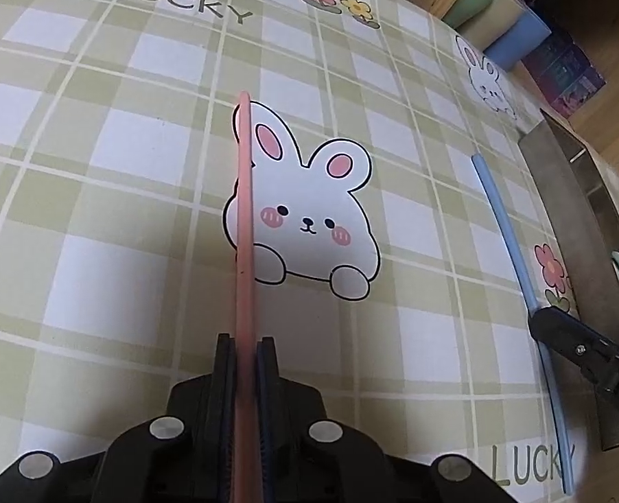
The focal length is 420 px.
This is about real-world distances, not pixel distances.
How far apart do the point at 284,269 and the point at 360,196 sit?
0.201 ft

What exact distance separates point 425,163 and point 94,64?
0.608ft

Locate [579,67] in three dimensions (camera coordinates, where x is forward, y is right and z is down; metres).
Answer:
(0.551, 0.466, -0.293)

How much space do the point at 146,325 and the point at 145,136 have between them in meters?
0.077

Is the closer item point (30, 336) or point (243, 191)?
point (30, 336)

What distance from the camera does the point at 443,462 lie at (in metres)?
0.069

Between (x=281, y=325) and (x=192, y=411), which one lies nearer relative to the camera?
(x=192, y=411)

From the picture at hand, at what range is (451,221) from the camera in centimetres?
22.5

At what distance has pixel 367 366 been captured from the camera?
154 millimetres

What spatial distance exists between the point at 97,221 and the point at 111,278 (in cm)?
2.1

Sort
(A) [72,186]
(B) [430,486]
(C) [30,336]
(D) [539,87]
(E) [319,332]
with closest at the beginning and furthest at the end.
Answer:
(B) [430,486] < (C) [30,336] < (A) [72,186] < (E) [319,332] < (D) [539,87]

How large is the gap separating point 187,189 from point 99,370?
73 millimetres

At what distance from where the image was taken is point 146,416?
10.7 cm

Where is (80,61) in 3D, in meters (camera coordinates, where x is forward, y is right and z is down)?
(0.153, -0.099, -0.085)

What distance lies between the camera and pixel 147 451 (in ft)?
0.214

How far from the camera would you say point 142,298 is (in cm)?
12.3

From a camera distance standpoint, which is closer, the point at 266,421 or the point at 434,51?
the point at 266,421

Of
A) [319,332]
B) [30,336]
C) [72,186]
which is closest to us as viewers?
[30,336]

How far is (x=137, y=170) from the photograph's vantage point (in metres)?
0.143

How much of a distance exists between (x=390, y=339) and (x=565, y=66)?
68.3 cm

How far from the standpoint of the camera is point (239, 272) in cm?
14.5

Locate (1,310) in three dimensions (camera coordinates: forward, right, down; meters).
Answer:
(0.098, -0.088, 0.018)

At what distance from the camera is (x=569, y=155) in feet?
1.192
